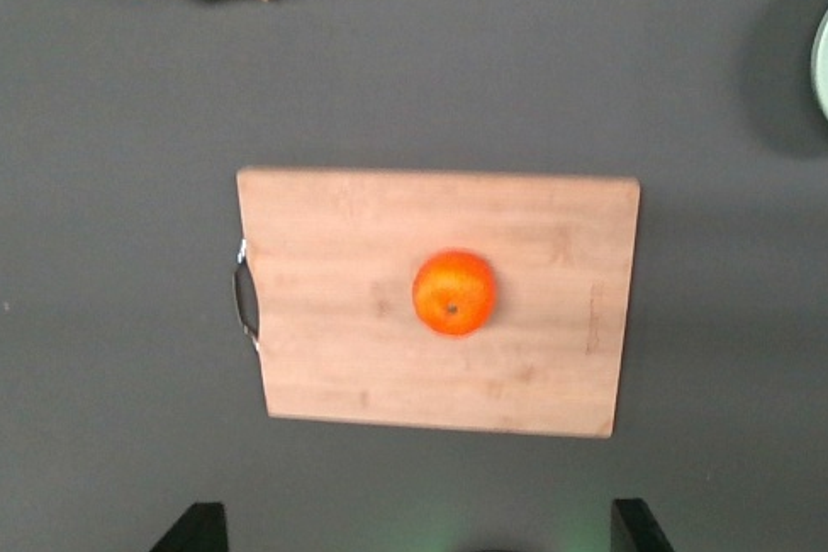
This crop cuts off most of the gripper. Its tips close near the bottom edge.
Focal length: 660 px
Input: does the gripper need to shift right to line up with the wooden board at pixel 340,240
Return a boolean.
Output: False
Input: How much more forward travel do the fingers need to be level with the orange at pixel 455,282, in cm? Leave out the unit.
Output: 34.7
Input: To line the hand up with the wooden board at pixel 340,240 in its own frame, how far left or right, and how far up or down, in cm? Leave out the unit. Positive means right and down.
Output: -9.5, -7.3
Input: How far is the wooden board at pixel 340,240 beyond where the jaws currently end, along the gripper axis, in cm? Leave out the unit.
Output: 40.2
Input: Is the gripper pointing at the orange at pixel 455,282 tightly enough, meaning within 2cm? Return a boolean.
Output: False
